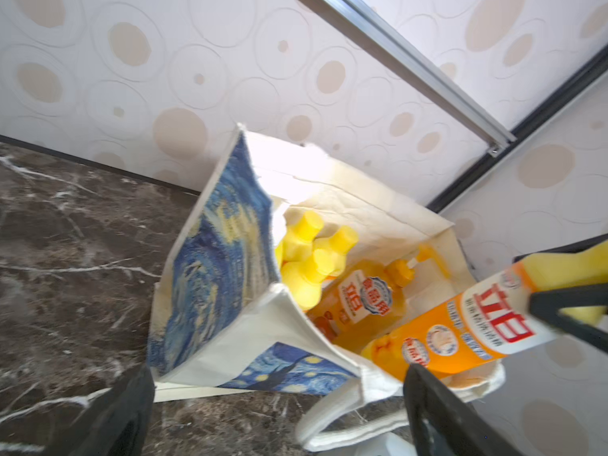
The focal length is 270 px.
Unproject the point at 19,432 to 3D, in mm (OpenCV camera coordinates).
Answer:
(-276, 186, 234)

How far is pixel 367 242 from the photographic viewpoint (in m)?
0.410

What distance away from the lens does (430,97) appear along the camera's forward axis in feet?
2.077

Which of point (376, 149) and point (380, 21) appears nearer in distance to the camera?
point (380, 21)

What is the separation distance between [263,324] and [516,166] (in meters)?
0.861

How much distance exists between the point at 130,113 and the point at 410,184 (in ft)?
2.403

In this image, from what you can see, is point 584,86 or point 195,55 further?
point 584,86

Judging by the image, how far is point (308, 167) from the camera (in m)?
0.279

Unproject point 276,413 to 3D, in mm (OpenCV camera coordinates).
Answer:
(-43, 255, 394)

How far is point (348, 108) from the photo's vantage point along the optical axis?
59.2 cm

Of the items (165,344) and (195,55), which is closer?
(165,344)

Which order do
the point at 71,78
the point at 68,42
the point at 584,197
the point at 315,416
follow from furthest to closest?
the point at 584,197
the point at 71,78
the point at 68,42
the point at 315,416

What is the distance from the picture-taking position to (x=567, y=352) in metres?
0.642

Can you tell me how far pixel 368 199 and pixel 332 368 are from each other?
0.192m

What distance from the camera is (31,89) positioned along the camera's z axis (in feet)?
1.281

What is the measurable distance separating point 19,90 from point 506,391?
1.149 metres

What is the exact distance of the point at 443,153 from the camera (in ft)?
2.541

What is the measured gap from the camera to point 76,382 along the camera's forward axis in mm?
279

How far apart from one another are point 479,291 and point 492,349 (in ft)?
0.136

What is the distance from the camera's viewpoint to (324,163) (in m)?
0.289

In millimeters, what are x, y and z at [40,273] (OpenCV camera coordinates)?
(-345, 56, 317)

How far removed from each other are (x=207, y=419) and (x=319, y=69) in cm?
56.4

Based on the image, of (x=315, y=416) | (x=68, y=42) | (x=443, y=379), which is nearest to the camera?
(x=315, y=416)
